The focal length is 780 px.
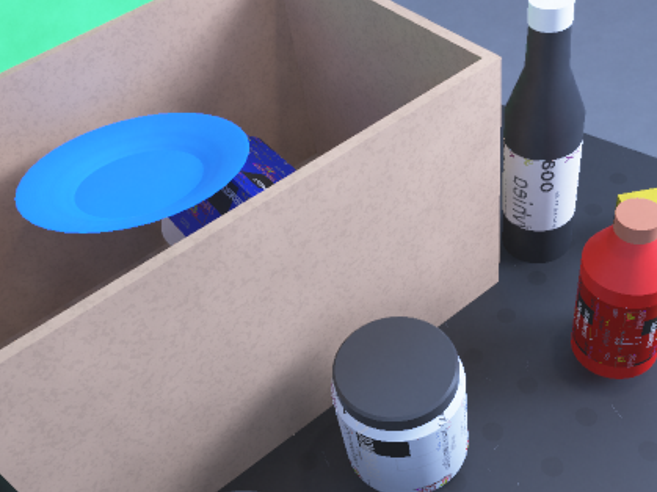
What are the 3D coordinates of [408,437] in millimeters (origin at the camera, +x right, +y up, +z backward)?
(50, -119, -475)

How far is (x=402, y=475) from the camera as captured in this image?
0.51 meters

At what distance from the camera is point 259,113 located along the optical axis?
736 mm

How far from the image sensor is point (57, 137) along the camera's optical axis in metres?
0.62

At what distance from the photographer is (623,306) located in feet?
1.69

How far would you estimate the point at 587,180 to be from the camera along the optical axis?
2.374ft

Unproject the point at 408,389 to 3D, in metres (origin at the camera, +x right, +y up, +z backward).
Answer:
(0.050, -0.089, -0.477)

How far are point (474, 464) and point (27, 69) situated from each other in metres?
0.43

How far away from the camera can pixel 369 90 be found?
25.50 inches

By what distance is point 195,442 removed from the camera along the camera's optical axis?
0.52m

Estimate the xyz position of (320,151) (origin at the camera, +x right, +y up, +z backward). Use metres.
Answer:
(-0.008, 0.096, -0.798)

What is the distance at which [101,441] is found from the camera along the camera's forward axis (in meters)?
0.46

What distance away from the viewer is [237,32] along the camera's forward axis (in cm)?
67.5
